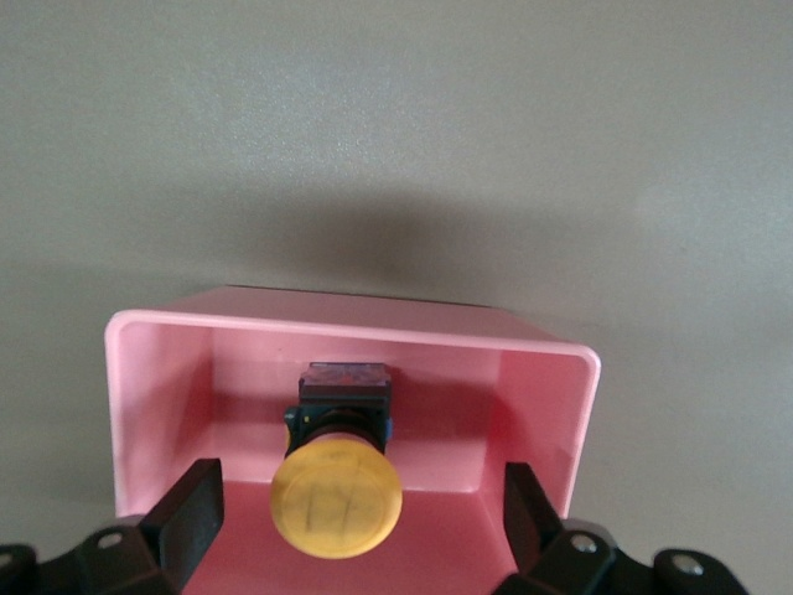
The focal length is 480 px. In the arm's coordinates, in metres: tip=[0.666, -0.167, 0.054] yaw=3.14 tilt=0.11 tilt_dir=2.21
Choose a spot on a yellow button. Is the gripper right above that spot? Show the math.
Yellow button: pixel (335, 501)
Where the gripper would land: (368, 474)
Offset right in the picture ~ -0.009 m
Offset up in the picture ~ 0.009 m (as if seen from straight overhead; perspective puts the point's pixel below the landing spot)
Picture right, in the arm's axes = (cos(yaw), sin(yaw)) = (cos(3.14), sin(3.14)) = (-1.000, 0.002)
Picture up, in the arm's axes = (-sin(yaw), cos(yaw)) = (-0.002, -1.000)
Move = offset right * picture right + offset up * picture up = -0.009 * (-1.000, 0.002) + 0.009 * (-0.002, -1.000) = (0.009, -0.009) m
Goal = tip + move = (0.666, -0.167) + (0.009, -0.009) = (0.675, -0.176) m
Distance to move = sqrt(0.009**2 + (-0.009)**2) = 0.013 m
Lined up (within 0.02 m)? 0.013 < 0.02, so yes
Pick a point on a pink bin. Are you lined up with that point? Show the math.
Pink bin: pixel (347, 327)
Where the gripper would land: (368, 474)
Offset right in the picture ~ -0.004 m
Offset up in the picture ~ 0.056 m
Picture right, in the arm's axes = (cos(yaw), sin(yaw)) = (cos(3.14), sin(3.14)) = (-1.000, 0.002)
Picture up, in the arm's axes = (-sin(yaw), cos(yaw)) = (-0.002, -1.000)
Move = offset right * picture right + offset up * picture up = -0.004 * (-1.000, 0.002) + 0.056 * (-0.002, -1.000) = (0.004, -0.056) m
Goal = tip + move = (0.666, -0.167) + (0.004, -0.056) = (0.670, -0.223) m
Distance to move = sqrt(0.004**2 + (-0.056)**2) = 0.056 m
Lined up (within 0.02 m)? 0.056 >= 0.02, so no
